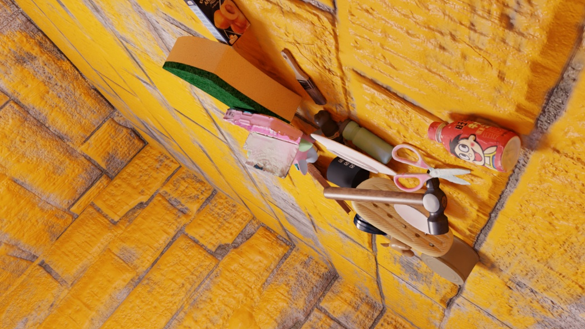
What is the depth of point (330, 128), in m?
1.099
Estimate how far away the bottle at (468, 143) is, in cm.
76.0
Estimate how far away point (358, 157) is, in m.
1.093
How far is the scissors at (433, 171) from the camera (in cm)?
94.9
